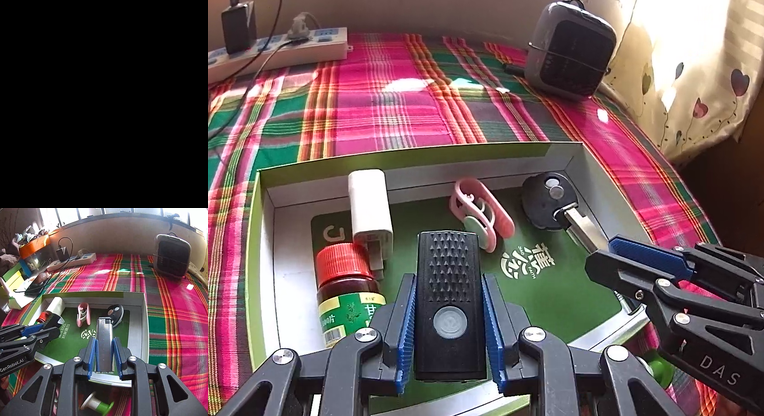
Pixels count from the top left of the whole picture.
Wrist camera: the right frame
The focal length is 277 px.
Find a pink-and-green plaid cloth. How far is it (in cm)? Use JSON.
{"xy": [380, 103], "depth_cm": 24.2}
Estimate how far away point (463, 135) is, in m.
0.239
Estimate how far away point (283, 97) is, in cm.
22.8
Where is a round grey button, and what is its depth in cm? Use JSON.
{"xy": [450, 323], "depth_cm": 10.2}
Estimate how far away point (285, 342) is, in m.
0.111
